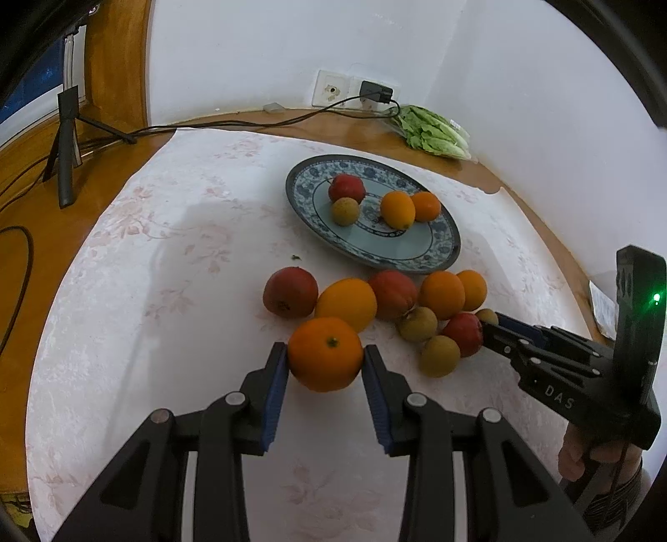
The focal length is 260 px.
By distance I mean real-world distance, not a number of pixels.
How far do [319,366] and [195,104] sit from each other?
45.1cm

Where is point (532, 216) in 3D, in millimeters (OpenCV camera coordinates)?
(520, -171, 460)

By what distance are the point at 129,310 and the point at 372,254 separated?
0.589 ft

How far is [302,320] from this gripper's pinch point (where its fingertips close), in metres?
0.031

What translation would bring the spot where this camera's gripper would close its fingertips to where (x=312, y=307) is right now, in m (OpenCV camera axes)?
(-0.006, -0.022, 0.013)

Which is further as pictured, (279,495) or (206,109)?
(206,109)

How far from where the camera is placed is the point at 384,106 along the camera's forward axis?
0.526 meters

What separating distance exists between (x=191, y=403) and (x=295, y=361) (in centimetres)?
6.3

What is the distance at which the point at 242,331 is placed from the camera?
14.1 cm

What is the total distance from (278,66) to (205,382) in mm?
503

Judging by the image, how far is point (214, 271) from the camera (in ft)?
0.527

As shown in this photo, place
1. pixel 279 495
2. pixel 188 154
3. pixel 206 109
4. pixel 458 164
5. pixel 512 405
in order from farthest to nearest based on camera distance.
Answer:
1. pixel 458 164
2. pixel 206 109
3. pixel 188 154
4. pixel 512 405
5. pixel 279 495

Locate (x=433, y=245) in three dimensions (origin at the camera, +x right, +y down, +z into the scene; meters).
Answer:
(0.105, -0.038, 0.225)

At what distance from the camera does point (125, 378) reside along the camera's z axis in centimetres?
10.4

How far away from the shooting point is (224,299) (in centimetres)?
15.1

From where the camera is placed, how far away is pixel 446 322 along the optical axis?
17.2cm

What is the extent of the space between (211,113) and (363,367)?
1.518 ft

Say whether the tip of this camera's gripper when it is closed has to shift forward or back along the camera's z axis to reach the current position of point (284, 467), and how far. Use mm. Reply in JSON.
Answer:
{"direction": "back", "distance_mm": 29}

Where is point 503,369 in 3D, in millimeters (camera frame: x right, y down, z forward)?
(151, 71, 168)

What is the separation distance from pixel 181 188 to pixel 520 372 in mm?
306

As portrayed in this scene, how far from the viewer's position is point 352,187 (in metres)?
0.207

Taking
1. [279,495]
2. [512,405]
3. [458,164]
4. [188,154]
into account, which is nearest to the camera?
[279,495]

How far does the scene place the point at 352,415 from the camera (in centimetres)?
12.7

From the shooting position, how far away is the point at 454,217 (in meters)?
0.285

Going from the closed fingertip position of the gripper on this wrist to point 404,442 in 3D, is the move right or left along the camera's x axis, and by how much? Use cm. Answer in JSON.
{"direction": "right", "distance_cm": 2.5}

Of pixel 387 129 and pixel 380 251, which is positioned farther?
pixel 387 129
